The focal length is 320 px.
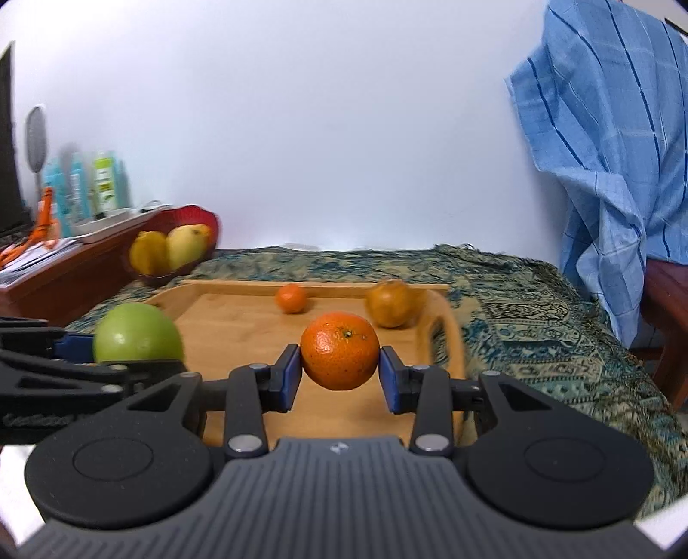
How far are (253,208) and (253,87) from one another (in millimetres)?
299

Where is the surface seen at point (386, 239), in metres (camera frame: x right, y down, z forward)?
(0.103, -0.079, 0.714)

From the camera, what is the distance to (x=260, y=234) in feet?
2.531

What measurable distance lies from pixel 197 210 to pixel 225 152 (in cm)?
17.4

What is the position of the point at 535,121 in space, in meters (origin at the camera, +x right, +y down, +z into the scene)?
(0.394, -0.310, 0.508)

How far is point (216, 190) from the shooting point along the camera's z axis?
29.55 inches

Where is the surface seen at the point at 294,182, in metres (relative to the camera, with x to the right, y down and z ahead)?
(-0.106, -0.209, 0.708)

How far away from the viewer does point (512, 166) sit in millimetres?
596

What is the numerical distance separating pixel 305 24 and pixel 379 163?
1.236 feet

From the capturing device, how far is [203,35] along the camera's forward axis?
59.7cm

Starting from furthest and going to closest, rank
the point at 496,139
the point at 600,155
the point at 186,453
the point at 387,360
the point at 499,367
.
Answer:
1. the point at 496,139
2. the point at 600,155
3. the point at 499,367
4. the point at 387,360
5. the point at 186,453

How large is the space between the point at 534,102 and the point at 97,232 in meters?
0.941

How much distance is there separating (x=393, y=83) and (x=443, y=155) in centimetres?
18.8

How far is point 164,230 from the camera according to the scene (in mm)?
649

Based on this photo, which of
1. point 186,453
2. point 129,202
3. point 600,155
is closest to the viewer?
point 186,453

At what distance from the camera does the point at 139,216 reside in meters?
0.652

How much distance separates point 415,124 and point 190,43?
62.4 cm

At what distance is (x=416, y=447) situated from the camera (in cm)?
5.7

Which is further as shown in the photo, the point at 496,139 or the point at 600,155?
the point at 496,139

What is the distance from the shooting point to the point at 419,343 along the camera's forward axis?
0.302m

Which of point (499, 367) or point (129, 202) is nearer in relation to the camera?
point (499, 367)

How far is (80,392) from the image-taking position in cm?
7.2

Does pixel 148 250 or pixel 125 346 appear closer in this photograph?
pixel 125 346
